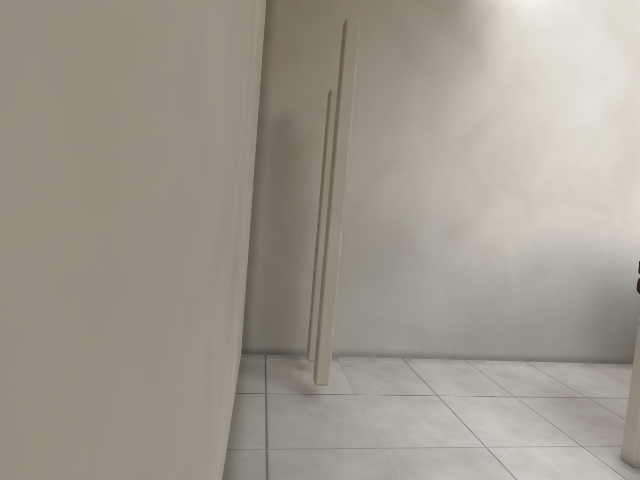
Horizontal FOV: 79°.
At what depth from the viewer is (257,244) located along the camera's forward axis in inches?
62.03

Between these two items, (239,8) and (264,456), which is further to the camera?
(264,456)

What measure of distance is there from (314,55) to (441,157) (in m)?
0.676

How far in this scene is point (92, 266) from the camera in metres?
0.109

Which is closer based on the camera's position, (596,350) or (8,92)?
(8,92)

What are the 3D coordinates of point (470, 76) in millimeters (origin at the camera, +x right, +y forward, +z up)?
(643, 1652, 699)

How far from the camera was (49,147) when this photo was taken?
0.083 m

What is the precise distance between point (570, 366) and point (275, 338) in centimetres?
136.1

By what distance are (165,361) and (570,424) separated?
4.762 feet

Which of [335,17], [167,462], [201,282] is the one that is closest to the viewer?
[167,462]

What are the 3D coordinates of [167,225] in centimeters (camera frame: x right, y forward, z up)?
(-7.6, 19.2, 0.7)

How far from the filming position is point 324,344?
1234 mm

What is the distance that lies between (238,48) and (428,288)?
1410 mm

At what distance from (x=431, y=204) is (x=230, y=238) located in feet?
4.100

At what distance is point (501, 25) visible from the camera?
1654mm

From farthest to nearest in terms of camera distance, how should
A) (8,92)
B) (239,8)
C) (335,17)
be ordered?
(335,17) > (239,8) > (8,92)

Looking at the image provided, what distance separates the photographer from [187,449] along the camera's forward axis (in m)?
0.313

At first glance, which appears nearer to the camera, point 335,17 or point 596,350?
point 335,17

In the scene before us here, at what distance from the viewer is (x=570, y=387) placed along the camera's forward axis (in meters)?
1.535

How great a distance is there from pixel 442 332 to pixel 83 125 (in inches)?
70.54

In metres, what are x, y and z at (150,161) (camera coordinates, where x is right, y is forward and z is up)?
(-0.069, 0.156, 0.032)

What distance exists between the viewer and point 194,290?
29.0cm

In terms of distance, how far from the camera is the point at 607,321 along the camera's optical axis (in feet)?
6.051
